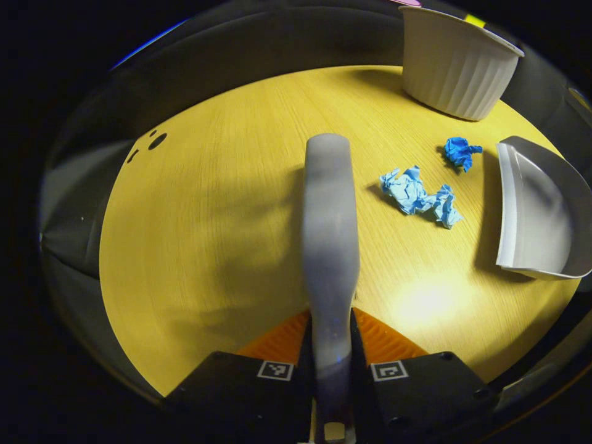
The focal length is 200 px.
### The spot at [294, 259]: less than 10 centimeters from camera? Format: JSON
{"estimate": false}

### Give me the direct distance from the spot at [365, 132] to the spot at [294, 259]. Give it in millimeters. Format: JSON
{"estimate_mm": 193}

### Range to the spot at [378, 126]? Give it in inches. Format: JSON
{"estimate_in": 8.5}

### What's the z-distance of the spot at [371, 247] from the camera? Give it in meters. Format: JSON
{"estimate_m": 0.156}

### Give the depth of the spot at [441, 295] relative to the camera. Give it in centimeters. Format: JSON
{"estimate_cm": 12.5}

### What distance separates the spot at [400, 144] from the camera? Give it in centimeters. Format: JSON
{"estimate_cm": 19.8}

